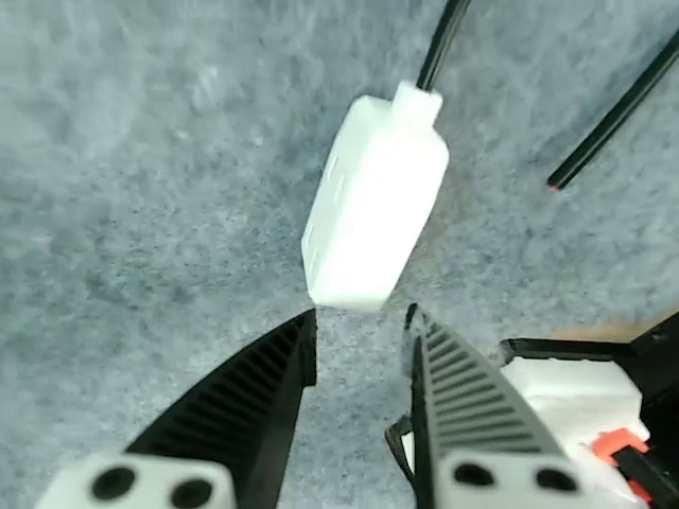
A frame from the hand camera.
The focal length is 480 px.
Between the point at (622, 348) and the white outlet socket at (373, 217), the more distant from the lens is the point at (622, 348).
